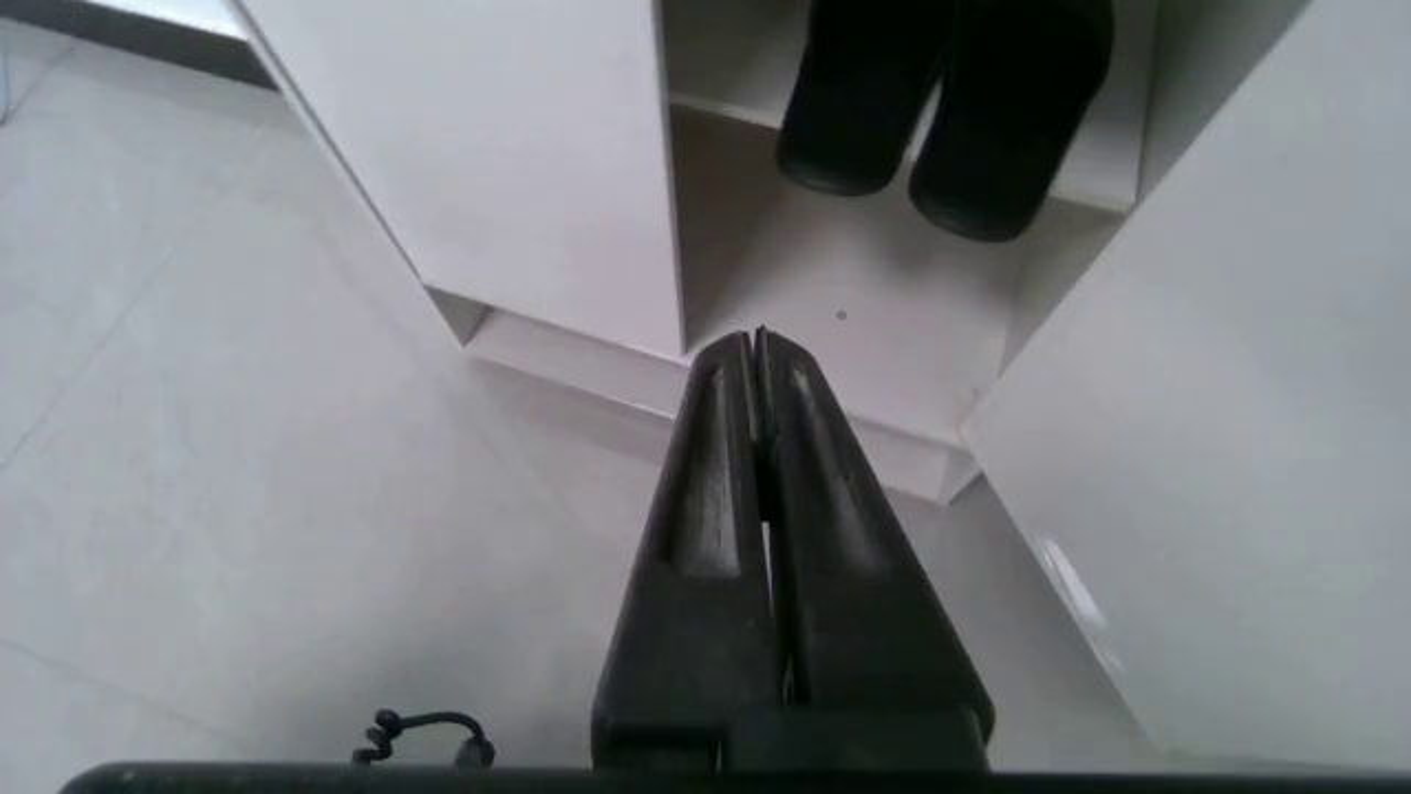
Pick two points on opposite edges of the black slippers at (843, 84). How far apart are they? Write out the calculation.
Physical span ≈ 8.2 cm
Edge pixels: (799, 73), (922, 105)
Span in pixels = sqrt((922 - 799)^2 + (105 - 73)^2) = 127 px
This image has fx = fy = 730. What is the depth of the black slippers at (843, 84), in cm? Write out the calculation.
Distance from the camera = focal length * physical span / span in pixels = 730 * 8.2 / 127 = 47.1 cm
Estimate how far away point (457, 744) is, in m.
0.668
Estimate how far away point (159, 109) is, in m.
0.993
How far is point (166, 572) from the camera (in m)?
0.748
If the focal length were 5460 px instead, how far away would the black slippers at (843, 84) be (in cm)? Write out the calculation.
Distance from the camera = focal length * physical span / span in pixels = 5460 * 8.2 / 127 = 352.5 cm
